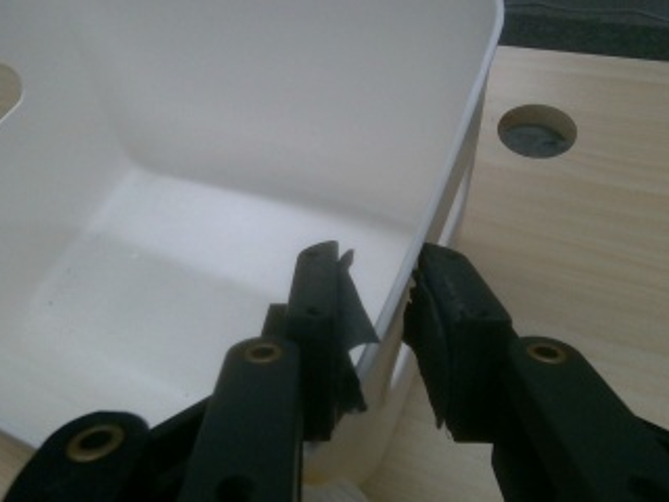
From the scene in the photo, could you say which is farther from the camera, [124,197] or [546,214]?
[124,197]

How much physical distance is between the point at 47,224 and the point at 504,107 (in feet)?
1.022

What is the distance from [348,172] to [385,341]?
7.30 inches

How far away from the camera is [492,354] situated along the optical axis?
0.241ft

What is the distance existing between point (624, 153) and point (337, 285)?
274 mm

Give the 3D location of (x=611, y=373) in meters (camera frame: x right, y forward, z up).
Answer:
(0.134, 0.218, -0.059)

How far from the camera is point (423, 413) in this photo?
0.221 metres

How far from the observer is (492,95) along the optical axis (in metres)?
0.324

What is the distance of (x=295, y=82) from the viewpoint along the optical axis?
0.240 m

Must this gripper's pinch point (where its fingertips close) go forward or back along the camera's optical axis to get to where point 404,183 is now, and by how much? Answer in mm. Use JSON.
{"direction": "forward", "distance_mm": 138}

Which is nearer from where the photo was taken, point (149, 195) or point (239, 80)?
point (239, 80)

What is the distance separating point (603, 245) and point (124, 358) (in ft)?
0.901

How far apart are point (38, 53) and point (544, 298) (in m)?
0.311

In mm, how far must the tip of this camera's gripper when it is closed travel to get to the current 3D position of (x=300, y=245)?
165

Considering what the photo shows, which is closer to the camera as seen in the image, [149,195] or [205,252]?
[205,252]

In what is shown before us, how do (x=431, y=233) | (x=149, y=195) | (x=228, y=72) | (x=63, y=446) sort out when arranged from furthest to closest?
(x=149, y=195) → (x=228, y=72) → (x=431, y=233) → (x=63, y=446)

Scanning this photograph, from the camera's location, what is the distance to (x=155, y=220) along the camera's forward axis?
11.76 inches

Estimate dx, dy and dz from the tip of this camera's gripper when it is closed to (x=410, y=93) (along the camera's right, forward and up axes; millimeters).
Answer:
(27, 102, 81)

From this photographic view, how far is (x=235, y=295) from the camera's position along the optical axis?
0.263 meters

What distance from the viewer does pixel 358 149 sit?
250mm

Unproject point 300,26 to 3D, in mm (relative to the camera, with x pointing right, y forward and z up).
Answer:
(-17, 218, 108)

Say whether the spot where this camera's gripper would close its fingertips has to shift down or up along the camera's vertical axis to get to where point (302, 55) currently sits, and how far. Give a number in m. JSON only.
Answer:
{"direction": "up", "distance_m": 0.105}

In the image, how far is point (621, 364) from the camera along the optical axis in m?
0.219

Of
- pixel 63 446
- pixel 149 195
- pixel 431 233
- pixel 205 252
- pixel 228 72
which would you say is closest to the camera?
pixel 63 446

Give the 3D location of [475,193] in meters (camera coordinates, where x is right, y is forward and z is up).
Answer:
(0.088, 0.282, 0.036)

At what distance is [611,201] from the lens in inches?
10.44

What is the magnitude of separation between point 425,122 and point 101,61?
20.2 centimetres
